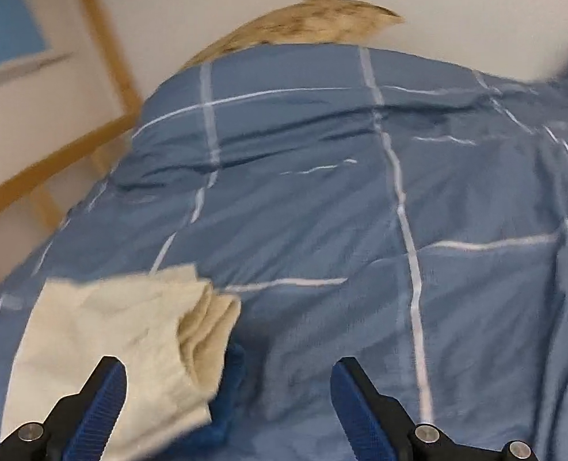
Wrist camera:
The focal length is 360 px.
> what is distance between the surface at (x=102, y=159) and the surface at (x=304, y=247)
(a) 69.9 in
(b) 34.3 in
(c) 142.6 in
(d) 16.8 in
b
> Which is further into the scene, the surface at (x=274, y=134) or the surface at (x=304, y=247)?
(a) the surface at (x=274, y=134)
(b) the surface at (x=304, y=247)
a
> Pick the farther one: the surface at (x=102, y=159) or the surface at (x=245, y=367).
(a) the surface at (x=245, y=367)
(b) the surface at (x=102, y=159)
b
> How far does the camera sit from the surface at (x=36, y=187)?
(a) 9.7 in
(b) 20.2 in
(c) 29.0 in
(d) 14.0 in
c
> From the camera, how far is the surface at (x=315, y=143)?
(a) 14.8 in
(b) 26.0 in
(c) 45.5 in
b
